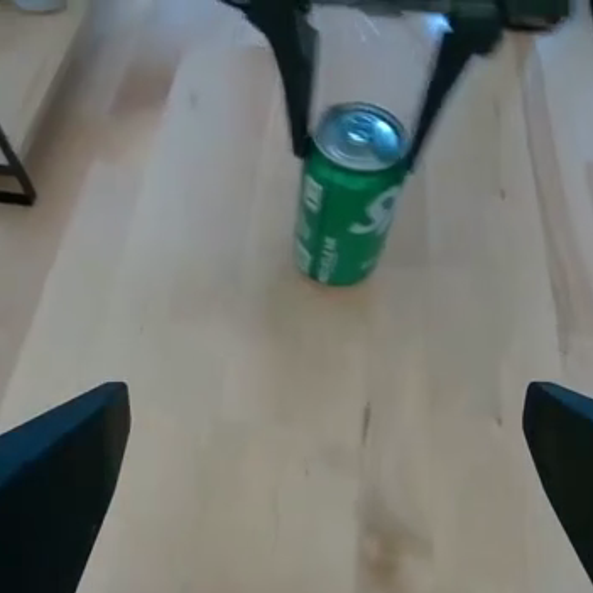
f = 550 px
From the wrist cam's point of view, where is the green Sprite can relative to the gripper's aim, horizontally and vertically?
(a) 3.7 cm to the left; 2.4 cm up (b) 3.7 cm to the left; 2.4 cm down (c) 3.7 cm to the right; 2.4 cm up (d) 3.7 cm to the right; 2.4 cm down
(c)
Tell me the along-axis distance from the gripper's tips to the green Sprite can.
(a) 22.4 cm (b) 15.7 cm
(a)
